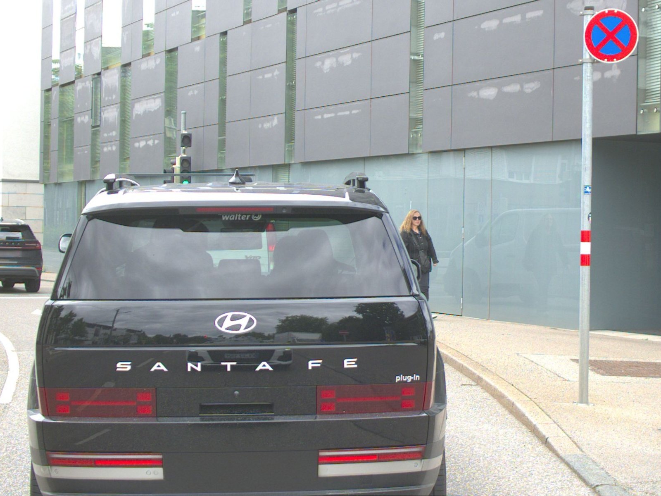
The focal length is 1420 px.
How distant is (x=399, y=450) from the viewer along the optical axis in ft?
18.8

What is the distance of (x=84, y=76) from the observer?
4578 centimetres

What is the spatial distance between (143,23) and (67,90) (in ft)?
28.8

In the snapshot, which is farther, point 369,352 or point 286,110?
point 286,110

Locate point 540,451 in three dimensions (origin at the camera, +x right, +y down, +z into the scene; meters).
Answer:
(1.39, 1.35, 9.39)

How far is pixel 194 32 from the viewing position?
3610 centimetres

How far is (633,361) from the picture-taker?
15.1 m

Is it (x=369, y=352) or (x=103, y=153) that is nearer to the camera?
(x=369, y=352)

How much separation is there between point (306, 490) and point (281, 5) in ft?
84.8

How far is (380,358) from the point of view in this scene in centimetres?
565

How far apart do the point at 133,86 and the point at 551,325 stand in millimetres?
22082

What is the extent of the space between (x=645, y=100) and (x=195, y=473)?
47.9 feet

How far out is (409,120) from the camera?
83.2ft

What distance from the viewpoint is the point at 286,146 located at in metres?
30.5

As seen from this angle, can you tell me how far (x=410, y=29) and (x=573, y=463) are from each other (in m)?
17.3

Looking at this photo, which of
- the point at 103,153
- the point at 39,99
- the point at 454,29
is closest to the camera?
the point at 454,29

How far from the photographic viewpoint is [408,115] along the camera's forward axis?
25214mm

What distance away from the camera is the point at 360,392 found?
18.9ft

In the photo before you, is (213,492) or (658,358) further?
(658,358)

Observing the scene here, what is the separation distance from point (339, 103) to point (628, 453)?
19389mm

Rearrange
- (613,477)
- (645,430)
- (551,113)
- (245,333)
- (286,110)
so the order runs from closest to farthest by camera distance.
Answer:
(245,333) < (613,477) < (645,430) < (551,113) < (286,110)

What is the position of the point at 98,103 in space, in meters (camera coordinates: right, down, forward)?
(-7.22, -4.46, 44.15)

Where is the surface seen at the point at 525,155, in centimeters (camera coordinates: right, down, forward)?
(306, -145, 2219)
